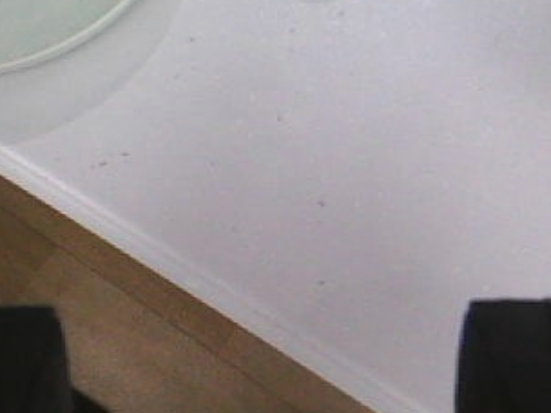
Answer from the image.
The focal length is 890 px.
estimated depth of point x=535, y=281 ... 322 mm.
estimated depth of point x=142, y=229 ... 333 mm.
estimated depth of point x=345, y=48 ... 349 mm.
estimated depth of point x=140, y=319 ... 1108 mm.
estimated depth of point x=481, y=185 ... 332 mm.
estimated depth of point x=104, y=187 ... 338 mm.
